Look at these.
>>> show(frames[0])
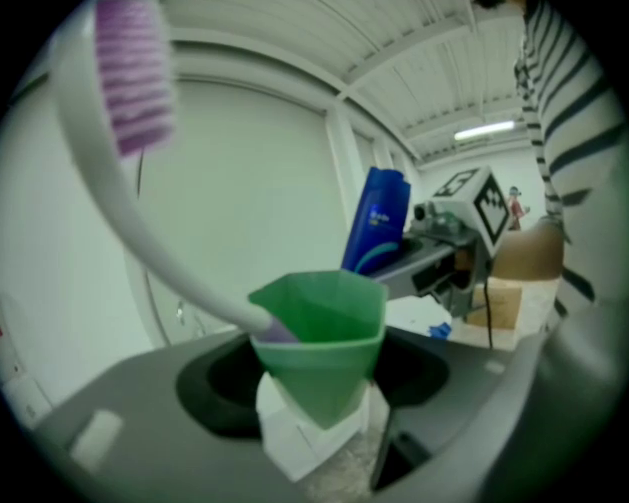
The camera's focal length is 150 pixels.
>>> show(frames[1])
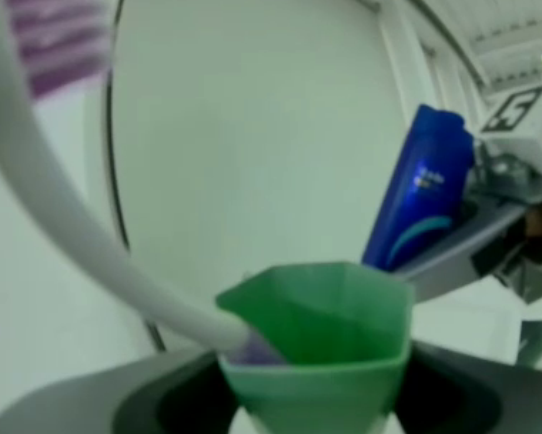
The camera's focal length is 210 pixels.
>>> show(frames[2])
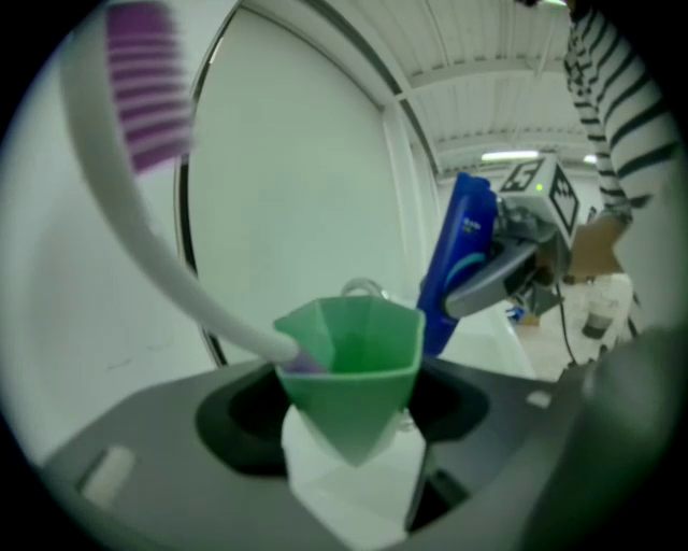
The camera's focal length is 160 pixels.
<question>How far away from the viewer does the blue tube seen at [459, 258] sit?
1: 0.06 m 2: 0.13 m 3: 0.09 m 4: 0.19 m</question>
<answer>2</answer>
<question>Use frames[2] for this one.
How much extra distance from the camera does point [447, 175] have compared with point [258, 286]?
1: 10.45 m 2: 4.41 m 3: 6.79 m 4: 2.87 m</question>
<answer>4</answer>
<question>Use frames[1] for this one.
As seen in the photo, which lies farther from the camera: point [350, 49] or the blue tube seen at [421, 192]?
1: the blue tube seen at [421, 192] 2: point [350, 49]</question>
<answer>2</answer>
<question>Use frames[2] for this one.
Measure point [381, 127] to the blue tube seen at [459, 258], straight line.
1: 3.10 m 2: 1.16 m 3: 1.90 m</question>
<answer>3</answer>
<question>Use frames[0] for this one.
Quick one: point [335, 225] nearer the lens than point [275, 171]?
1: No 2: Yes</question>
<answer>1</answer>
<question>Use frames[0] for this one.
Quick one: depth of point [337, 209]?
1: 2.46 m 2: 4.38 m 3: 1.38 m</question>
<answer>3</answer>
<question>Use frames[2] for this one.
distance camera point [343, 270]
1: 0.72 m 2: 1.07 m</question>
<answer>1</answer>
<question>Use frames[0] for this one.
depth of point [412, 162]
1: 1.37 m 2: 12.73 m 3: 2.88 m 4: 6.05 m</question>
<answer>3</answer>
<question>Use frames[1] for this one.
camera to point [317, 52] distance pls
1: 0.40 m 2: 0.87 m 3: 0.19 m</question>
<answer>2</answer>
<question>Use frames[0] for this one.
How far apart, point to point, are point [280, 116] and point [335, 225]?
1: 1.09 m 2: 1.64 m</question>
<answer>1</answer>
